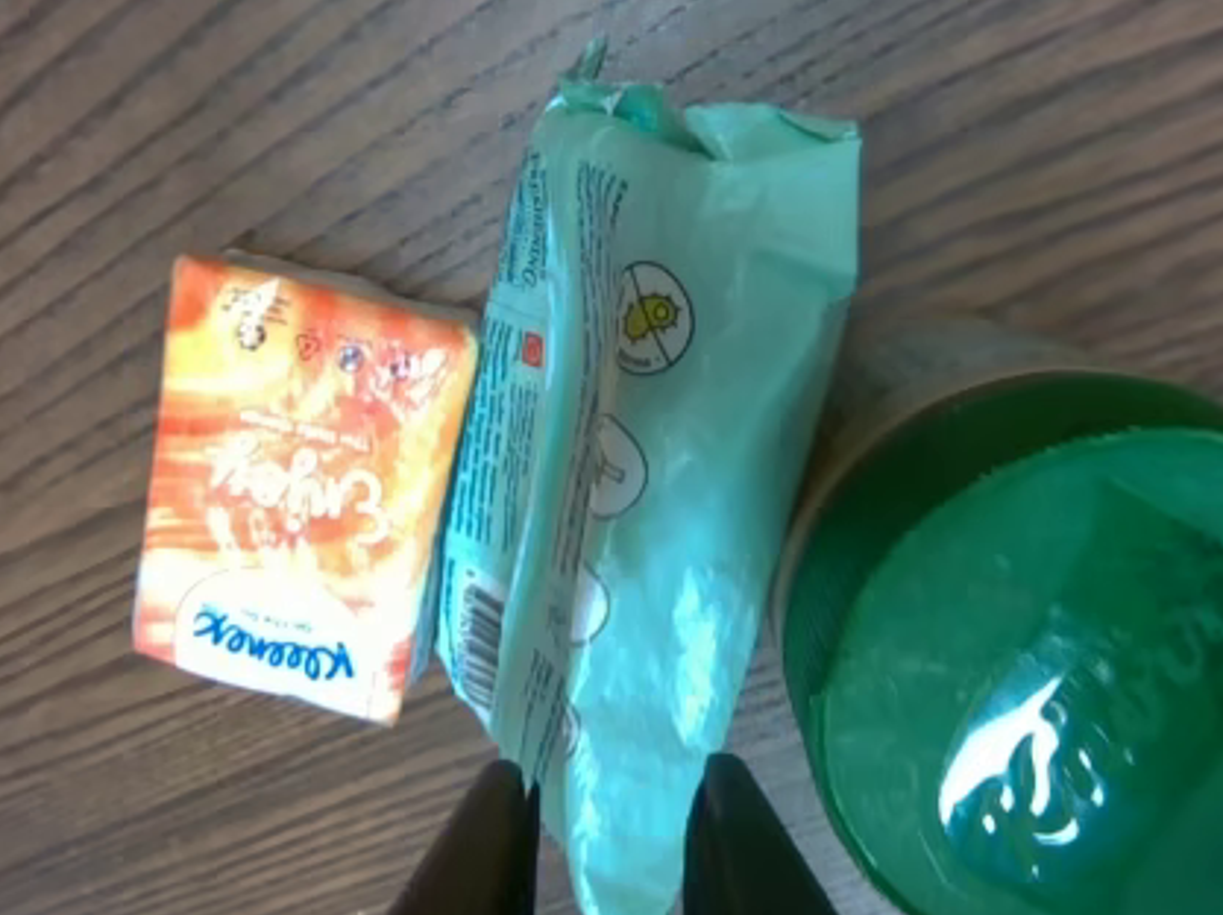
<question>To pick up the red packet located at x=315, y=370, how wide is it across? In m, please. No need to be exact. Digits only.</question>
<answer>0.05</answer>
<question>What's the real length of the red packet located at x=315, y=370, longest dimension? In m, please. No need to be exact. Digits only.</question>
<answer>0.08</answer>
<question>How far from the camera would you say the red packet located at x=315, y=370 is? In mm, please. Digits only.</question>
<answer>156</answer>
